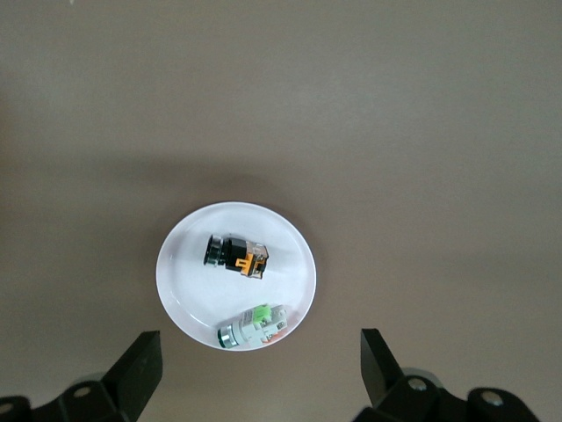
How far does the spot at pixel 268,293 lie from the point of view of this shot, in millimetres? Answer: 411 millimetres
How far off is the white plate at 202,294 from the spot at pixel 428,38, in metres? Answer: 0.382 metres
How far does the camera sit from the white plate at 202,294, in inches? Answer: 16.3 inches
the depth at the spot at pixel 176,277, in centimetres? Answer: 40.7 centimetres
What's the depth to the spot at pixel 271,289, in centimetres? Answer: 41.0 centimetres
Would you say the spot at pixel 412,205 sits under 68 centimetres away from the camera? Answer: yes
